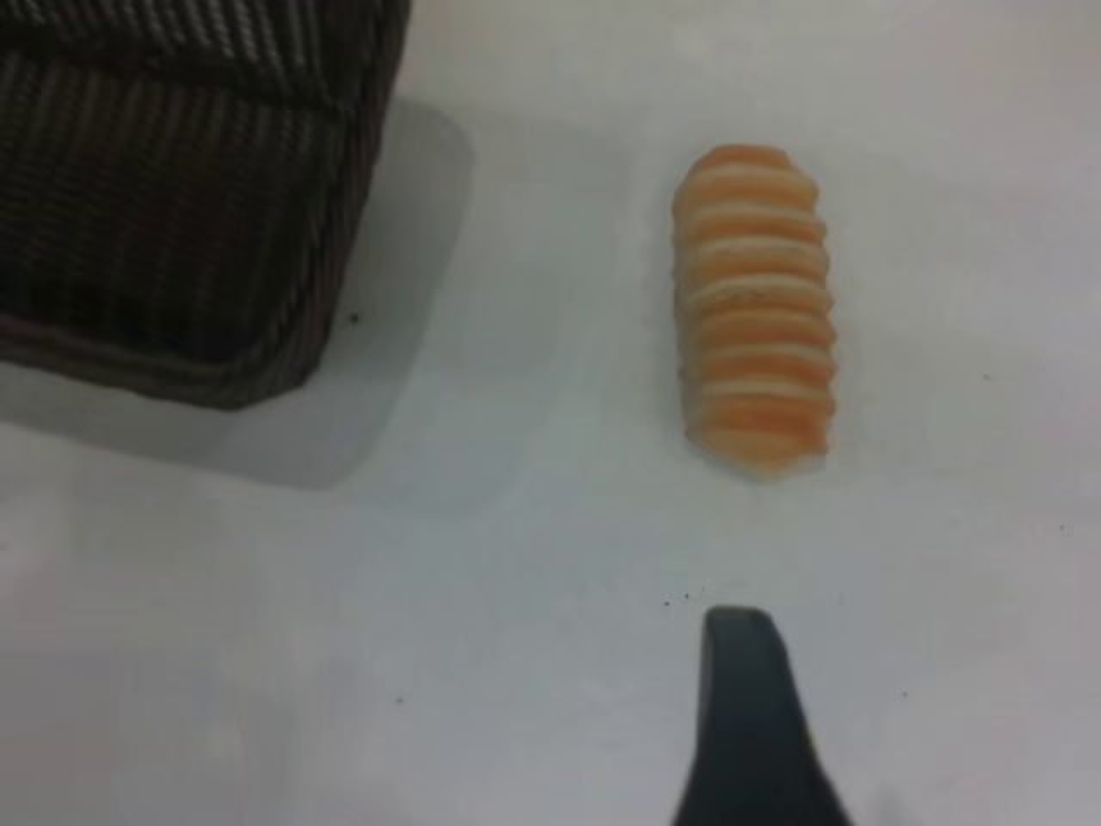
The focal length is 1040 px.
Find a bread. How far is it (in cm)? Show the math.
Position in the image: (754, 331)
Opposite edges: (676, 314), (831, 305)
Span in the image = √((831 - 676)² + (314 - 305)²) = 155 px
Actual span ≈ 6.3 cm
Distance = focal length · actual span / span in the image = 1040 · 6.3 / 155 = 42.3 cm
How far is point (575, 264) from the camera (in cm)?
48.5
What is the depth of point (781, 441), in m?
0.41
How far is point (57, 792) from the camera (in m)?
0.41
